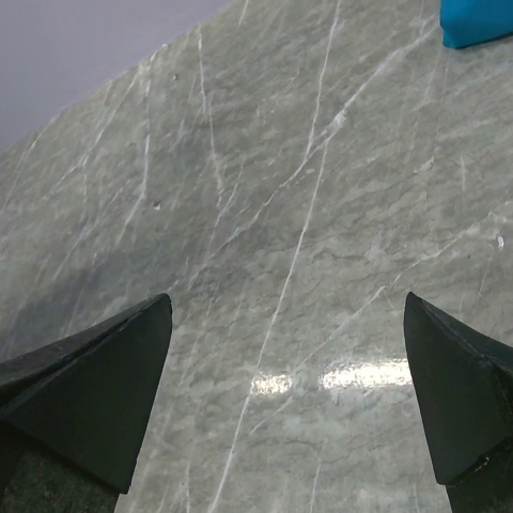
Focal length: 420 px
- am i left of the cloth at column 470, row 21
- Yes
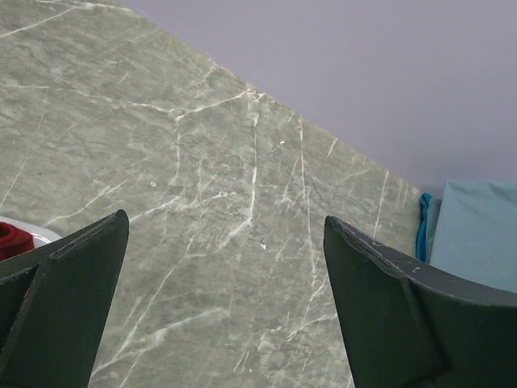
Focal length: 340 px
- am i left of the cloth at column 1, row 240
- No
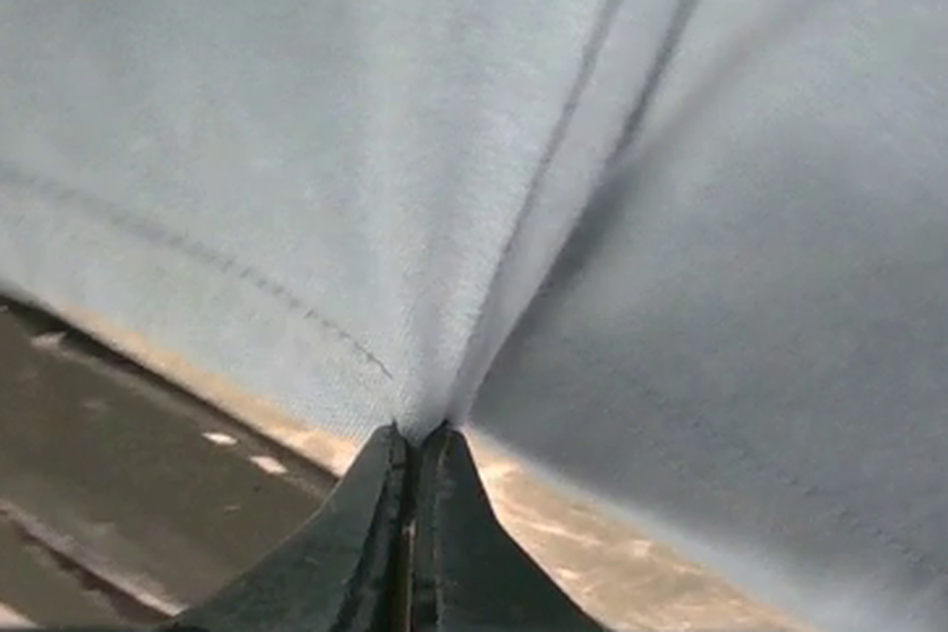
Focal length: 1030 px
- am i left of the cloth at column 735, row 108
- Yes
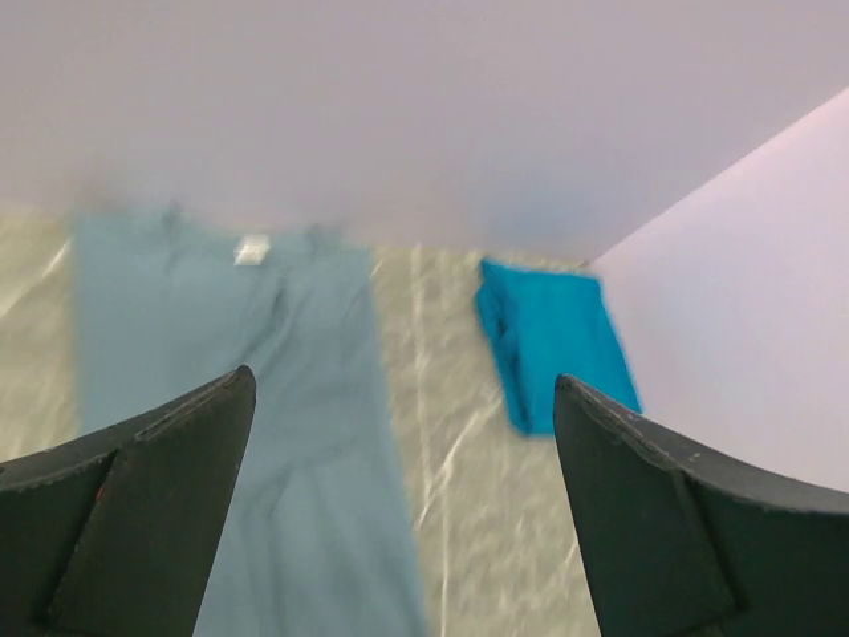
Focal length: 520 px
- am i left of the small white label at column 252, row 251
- No
